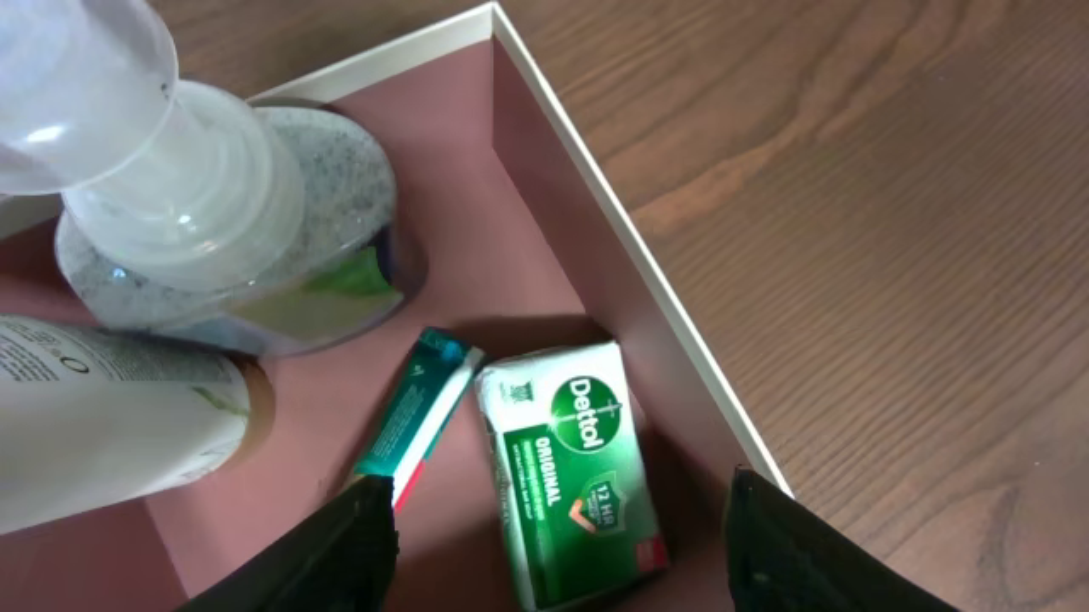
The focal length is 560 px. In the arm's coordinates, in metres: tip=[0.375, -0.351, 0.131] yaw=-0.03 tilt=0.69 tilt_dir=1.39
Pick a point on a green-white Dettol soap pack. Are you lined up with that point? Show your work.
Green-white Dettol soap pack: pixel (581, 524)
Going straight down, the gripper lands at: (507, 465)
Offset right in the image: about 0.028 m
Offset up in the image: about -0.019 m
Image right, in the arm's axes = (cos(yaw), sin(yaw)) = (cos(-0.03), sin(-0.03)) = (1.000, -0.030)
Image up, in the arm's axes = (-sin(yaw), cos(yaw)) = (0.030, 1.000)
Move = offset right * image right + offset up * image up = 0.028 * (1.000, -0.030) + (-0.019) * (0.030, 1.000) = (0.027, -0.020) m
Goal = tip + move = (0.375, -0.351) + (0.027, -0.020) = (0.402, -0.371) m
Length of the move = sqrt(0.027^2 + (-0.020)^2) = 0.034 m
Lined up (within 0.02 m)? 0.034 >= 0.02, so no
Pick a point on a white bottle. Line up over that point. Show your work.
White bottle: pixel (126, 408)
Going straight down, the gripper lands at: (507, 465)
Offset right in the image: about -0.091 m
Offset up in the image: about 0.016 m
Image right, in the arm's axes = (cos(yaw), sin(yaw)) = (cos(-0.03), sin(-0.03)) = (1.000, -0.030)
Image up, in the arm's axes = (-sin(yaw), cos(yaw)) = (0.030, 1.000)
Move = offset right * image right + offset up * image up = -0.091 * (1.000, -0.030) + 0.016 * (0.030, 1.000) = (-0.091, 0.019) m
Goal = tip + move = (0.375, -0.351) + (-0.091, 0.019) = (0.284, -0.332) m
Length of the move = sqrt((-0.091)^2 + 0.019^2) = 0.093 m
Lined up already (within 0.02 m)? 0.093 >= 0.02, so no
